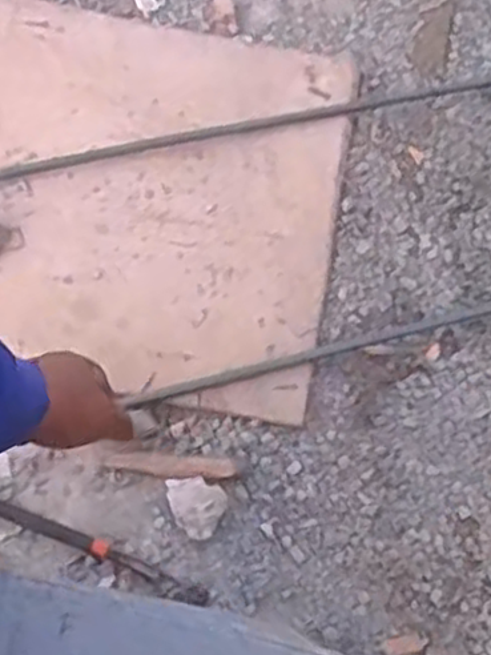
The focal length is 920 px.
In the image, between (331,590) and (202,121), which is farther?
(202,121)

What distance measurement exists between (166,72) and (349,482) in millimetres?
466

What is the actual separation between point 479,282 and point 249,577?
1.202ft

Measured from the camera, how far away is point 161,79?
96.7 cm

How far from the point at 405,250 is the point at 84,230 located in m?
0.315

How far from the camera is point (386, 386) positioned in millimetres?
862

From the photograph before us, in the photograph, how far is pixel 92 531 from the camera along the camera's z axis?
2.649 ft

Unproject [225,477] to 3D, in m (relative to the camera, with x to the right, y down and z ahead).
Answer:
(-0.018, 0.134, 0.819)

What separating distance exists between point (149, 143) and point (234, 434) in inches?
12.24

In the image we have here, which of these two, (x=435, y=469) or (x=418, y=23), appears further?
(x=418, y=23)

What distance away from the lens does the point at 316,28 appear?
102.5 cm

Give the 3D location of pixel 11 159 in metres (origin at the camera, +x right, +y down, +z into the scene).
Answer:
(-0.232, -0.166, 0.923)

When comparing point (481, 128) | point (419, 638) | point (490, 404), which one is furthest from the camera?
point (481, 128)

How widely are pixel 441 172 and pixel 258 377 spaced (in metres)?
0.303

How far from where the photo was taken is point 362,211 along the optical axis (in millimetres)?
927

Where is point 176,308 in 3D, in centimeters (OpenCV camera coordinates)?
(-6.5, -1.8, 87.0)

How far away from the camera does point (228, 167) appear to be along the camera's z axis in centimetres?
92.9

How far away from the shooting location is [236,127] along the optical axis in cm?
94.8

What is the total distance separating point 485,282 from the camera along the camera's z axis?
91.2 cm

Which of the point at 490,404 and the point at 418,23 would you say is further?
the point at 418,23

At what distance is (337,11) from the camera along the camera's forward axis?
3.406ft

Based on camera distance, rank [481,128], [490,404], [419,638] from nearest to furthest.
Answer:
1. [419,638]
2. [490,404]
3. [481,128]

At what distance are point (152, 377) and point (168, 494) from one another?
0.358ft
